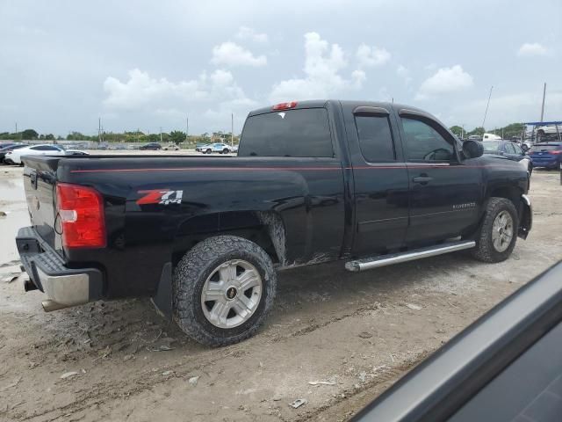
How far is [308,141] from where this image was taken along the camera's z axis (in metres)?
4.31

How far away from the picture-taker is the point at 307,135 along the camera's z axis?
14.2 feet

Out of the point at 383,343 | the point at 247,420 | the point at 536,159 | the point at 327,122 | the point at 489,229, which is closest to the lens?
the point at 247,420

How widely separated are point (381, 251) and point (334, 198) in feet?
3.04

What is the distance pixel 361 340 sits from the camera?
3525 millimetres

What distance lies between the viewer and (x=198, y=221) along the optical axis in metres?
3.31

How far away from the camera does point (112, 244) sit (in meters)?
2.95

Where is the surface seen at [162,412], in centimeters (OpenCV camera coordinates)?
(-69, 118, 265)

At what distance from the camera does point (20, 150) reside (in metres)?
25.0

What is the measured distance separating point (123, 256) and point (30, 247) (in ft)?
4.06

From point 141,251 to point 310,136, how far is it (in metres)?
2.00

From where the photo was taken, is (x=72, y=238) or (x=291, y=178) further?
(x=291, y=178)

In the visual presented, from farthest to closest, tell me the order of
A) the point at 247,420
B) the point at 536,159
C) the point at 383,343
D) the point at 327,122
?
the point at 536,159 > the point at 327,122 > the point at 383,343 > the point at 247,420

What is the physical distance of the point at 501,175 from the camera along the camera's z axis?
552cm

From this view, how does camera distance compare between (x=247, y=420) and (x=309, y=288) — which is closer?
(x=247, y=420)

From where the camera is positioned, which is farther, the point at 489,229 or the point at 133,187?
the point at 489,229

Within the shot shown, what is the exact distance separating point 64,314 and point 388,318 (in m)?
2.91

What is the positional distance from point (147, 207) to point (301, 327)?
164cm

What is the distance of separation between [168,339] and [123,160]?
1.48 m

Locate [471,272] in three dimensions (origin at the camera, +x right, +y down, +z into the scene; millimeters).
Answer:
(2220, 720, 5258)

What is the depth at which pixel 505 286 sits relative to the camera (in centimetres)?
482

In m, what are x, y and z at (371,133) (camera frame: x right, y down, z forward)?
(0.87, -0.75, 4.36)

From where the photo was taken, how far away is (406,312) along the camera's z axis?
4090 mm
